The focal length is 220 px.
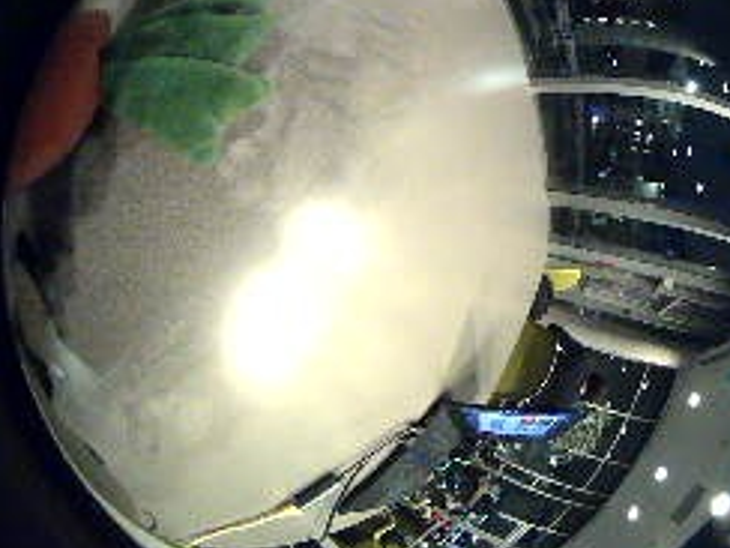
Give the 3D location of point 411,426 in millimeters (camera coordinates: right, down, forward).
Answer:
(58, 227, 295)

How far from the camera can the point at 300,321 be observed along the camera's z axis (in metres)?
0.14

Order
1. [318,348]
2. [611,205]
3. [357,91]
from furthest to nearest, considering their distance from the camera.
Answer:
[611,205] → [318,348] → [357,91]

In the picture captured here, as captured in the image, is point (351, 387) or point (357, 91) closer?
point (357, 91)

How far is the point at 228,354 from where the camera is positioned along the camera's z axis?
0.386 ft

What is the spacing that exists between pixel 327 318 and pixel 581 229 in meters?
3.50

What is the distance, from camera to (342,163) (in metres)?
0.12

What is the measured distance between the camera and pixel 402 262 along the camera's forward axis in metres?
0.18

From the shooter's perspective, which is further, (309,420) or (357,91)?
(309,420)

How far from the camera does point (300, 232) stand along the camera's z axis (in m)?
0.12

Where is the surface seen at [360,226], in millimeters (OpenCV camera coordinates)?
(-3, -31, 147)

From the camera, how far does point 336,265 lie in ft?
0.48

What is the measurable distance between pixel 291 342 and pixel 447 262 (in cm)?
16.9

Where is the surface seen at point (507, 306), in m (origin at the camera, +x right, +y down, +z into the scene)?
(0.321, 0.086, 0.451)

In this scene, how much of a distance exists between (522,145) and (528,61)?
1798mm

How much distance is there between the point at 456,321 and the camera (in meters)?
0.29

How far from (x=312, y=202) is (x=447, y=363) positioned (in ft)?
0.98

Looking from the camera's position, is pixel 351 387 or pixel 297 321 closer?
pixel 297 321

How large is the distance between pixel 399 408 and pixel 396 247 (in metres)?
0.21

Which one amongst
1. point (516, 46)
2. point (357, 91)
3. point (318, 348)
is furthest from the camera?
point (516, 46)

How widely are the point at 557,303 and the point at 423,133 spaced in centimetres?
465.3

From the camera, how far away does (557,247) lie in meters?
2.23

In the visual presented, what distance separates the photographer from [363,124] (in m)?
0.12
